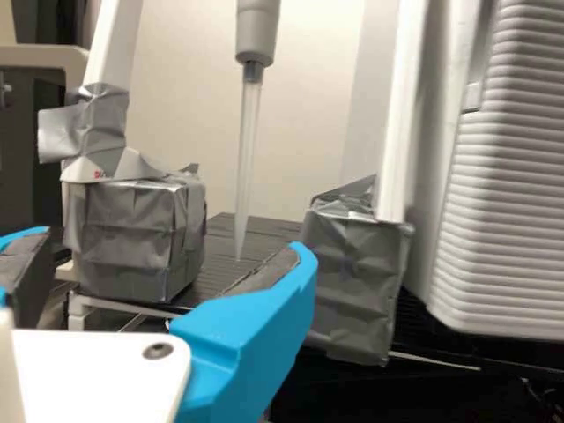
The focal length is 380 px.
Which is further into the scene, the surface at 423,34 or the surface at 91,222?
The surface at 91,222.
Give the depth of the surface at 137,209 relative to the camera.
Approx. 35.8 cm.
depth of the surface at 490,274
Approx. 28.0 cm.
